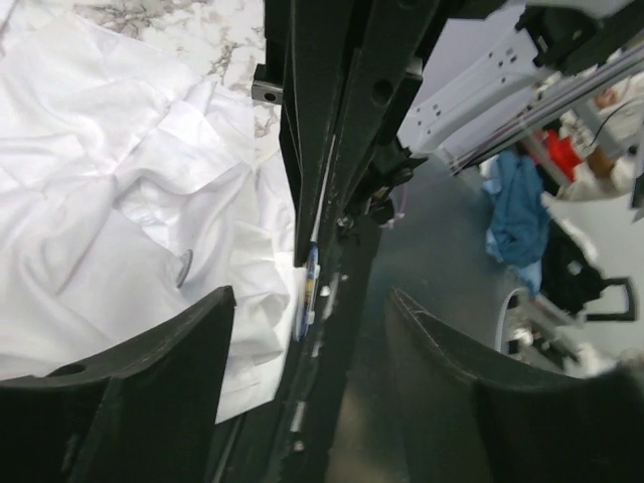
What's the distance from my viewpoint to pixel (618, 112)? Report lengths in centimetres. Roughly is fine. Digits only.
83

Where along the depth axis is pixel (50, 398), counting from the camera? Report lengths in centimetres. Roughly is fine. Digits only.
5

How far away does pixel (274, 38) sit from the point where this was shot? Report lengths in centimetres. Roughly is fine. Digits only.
15

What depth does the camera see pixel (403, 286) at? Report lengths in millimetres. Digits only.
675

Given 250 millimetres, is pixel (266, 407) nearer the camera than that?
no

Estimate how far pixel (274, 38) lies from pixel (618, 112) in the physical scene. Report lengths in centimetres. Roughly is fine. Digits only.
96

